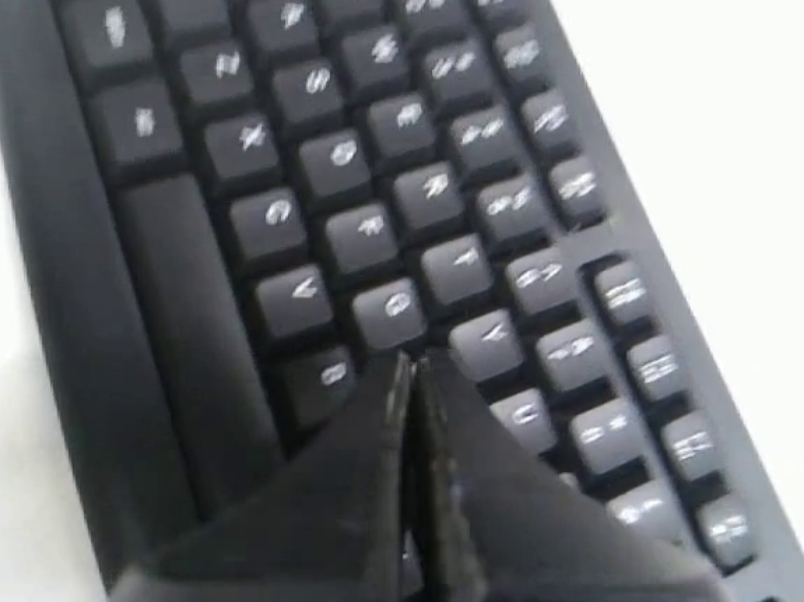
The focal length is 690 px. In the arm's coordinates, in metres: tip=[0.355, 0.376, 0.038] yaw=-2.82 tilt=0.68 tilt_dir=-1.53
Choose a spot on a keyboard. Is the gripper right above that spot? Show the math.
Keyboard: at (298, 155)
Where the gripper would land: (377, 437)
Offset right in the picture ≈ -0.020 m
Offset up in the picture ≈ 0.063 m
Picture right, in the arm's axes = (cos(yaw), sin(yaw)) = (cos(-2.82), sin(-2.82)) = (-0.949, -0.316)
Picture up, in the arm's axes = (-sin(yaw), cos(yaw)) = (0.316, -0.949)
Move = offset right * picture right + offset up * picture up = -0.020 * (-0.949, -0.316) + 0.063 * (0.316, -0.949) = (0.039, -0.053) m
Goal = tip + move = (0.355, 0.376) + (0.039, -0.053) = (0.394, 0.323) m
Distance to move = sqrt(0.039^2 + (-0.053)^2) = 0.066 m
Lined up (within 0.02 m)? 0.066 >= 0.02, so no
